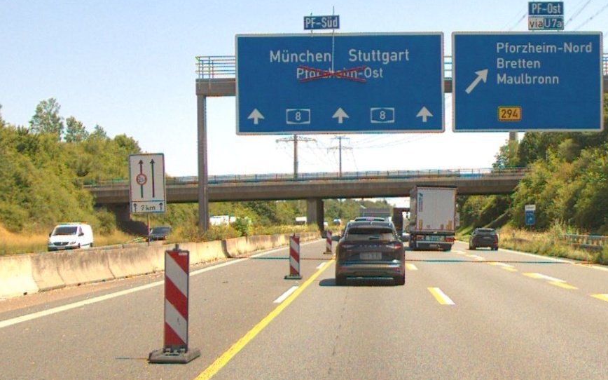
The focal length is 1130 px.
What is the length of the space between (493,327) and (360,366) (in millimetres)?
5563

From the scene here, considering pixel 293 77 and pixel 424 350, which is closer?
pixel 424 350

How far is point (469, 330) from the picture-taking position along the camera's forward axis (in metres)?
16.7

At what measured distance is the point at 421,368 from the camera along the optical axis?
12398 mm

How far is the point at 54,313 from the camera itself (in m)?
20.0

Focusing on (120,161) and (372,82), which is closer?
(120,161)

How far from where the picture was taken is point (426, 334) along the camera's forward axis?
16.1 metres

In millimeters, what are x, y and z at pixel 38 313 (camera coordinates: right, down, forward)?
(-4569, 2036, 19924)

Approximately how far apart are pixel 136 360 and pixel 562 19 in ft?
133

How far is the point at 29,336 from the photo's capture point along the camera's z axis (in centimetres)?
1567

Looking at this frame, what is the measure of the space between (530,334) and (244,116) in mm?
35381

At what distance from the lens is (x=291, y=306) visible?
22018mm

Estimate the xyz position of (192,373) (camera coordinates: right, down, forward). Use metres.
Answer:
(-1.19, 1.86, 12.16)

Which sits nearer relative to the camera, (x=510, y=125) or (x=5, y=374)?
(x=5, y=374)

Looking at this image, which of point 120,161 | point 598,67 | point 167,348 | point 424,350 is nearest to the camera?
point 167,348

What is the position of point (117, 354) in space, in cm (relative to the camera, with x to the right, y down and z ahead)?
(-212, 179, 1306)

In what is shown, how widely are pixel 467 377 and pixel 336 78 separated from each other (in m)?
39.5

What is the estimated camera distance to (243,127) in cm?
5073

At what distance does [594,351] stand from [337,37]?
37681mm

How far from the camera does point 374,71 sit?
166 ft

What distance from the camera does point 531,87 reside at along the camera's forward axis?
50.2 meters

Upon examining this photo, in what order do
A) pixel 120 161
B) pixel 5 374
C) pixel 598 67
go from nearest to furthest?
pixel 5 374 < pixel 120 161 < pixel 598 67

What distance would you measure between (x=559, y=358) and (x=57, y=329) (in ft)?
25.1
